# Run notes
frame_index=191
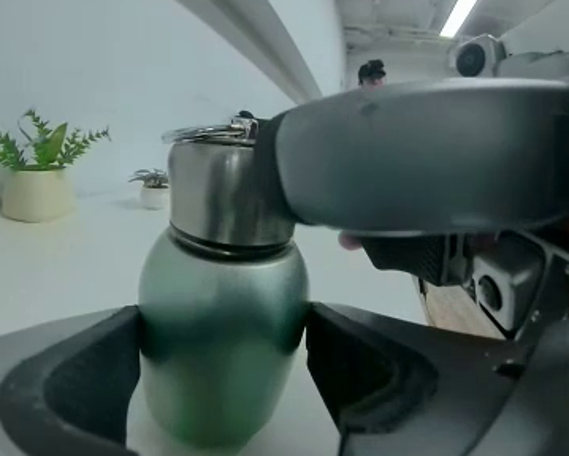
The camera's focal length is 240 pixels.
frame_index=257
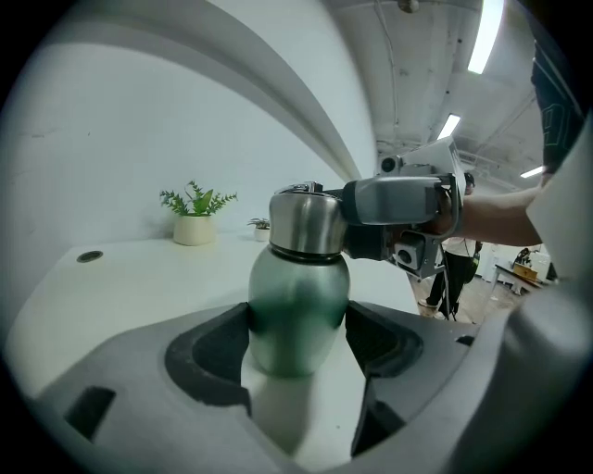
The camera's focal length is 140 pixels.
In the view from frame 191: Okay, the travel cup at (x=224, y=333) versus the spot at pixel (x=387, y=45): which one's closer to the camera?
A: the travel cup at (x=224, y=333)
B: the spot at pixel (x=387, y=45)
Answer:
A: the travel cup at (x=224, y=333)
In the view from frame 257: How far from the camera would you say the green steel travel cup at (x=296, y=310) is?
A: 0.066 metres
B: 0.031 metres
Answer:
A: 0.066 metres
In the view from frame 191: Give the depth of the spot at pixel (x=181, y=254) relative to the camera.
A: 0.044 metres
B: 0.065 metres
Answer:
B: 0.065 metres
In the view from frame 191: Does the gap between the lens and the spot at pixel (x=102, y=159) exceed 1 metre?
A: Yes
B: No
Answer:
B: No
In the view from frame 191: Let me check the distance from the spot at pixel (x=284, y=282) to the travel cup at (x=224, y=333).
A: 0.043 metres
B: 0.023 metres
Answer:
B: 0.023 metres
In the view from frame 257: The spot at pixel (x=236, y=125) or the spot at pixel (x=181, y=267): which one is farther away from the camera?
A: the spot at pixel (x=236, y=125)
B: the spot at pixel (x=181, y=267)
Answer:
A: the spot at pixel (x=236, y=125)
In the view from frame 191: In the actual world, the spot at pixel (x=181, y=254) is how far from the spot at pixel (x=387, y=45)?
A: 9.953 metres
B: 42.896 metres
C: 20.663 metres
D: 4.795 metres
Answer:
D: 4.795 metres
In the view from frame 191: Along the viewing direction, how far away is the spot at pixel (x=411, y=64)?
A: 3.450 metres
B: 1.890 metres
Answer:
A: 3.450 metres
